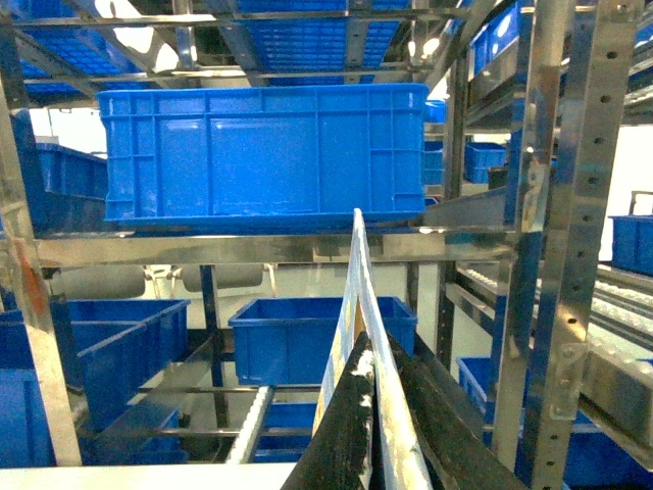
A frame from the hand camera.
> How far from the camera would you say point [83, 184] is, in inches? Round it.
35 in.
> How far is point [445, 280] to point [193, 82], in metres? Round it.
0.87 m.
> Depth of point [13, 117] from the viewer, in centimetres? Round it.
49 cm.
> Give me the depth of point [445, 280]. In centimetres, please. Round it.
123 cm.
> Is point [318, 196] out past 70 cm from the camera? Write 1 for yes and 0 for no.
0
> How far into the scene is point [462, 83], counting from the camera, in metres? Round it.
1.06 m.
